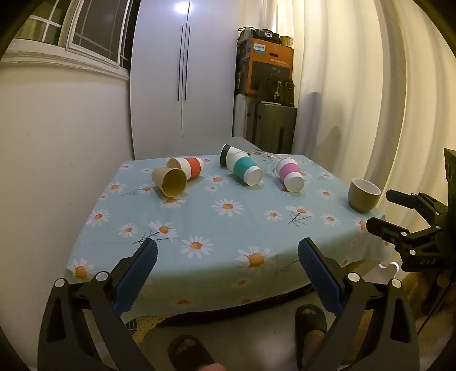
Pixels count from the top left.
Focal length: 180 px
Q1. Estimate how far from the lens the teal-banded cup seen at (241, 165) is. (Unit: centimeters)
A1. 47.6

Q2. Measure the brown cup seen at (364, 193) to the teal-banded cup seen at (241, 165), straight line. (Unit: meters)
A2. 0.347

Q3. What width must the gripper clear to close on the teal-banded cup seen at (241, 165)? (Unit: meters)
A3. 0.060

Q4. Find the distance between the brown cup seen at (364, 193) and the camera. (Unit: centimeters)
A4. 35.5

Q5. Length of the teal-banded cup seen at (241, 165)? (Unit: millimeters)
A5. 108

